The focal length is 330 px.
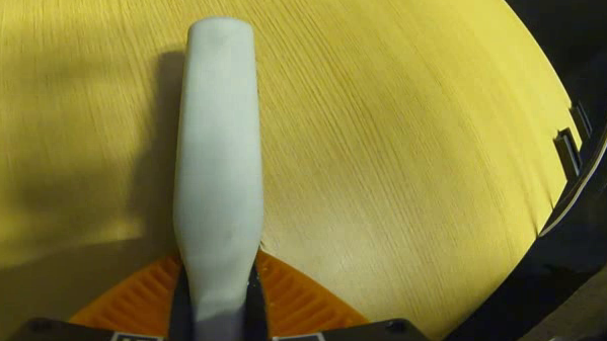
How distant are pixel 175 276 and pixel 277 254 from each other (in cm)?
6.8

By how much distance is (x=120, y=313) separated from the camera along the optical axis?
88mm

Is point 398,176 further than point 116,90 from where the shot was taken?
Yes

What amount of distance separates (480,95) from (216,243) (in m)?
0.313

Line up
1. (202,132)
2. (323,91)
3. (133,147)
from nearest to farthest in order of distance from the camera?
(202,132) < (133,147) < (323,91)

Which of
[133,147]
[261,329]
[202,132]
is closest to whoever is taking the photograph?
[261,329]

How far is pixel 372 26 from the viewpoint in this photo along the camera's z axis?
26.2cm

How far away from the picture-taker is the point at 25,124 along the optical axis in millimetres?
130

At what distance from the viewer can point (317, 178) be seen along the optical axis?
0.198 metres

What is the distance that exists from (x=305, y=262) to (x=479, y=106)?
248 mm

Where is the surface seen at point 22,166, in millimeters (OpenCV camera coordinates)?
(-146, 6, 126)

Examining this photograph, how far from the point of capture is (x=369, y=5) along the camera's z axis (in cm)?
27.1

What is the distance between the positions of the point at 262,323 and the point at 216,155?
0.237 feet

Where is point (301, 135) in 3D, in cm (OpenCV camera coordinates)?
(-0.1, -2.5, 20.1)

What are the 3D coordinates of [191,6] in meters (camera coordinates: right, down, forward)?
(-0.076, -0.132, 0.192)

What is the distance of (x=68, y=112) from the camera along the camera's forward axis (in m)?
0.143

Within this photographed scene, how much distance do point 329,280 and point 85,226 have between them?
0.140m

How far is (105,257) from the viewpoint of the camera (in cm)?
13.8

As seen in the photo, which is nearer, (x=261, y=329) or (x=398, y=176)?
(x=261, y=329)

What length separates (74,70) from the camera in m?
0.148

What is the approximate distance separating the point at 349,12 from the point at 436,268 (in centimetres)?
24.9

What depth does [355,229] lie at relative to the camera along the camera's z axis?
200 mm

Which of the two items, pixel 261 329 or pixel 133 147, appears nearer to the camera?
pixel 261 329
